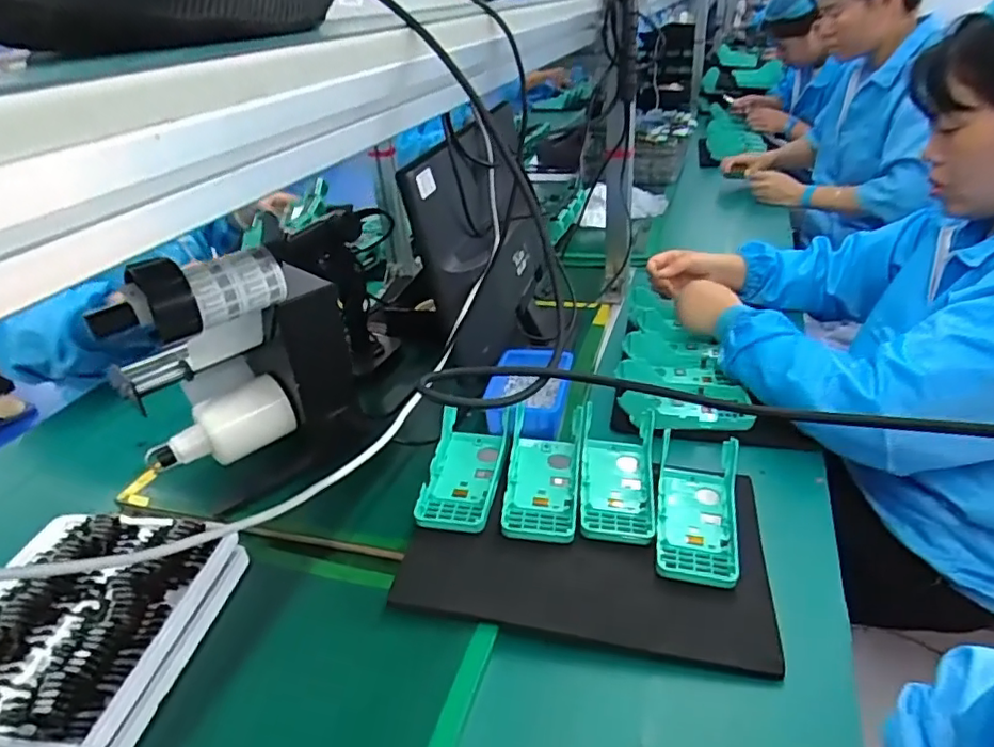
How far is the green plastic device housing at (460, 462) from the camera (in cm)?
70.4
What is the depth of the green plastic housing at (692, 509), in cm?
66.4
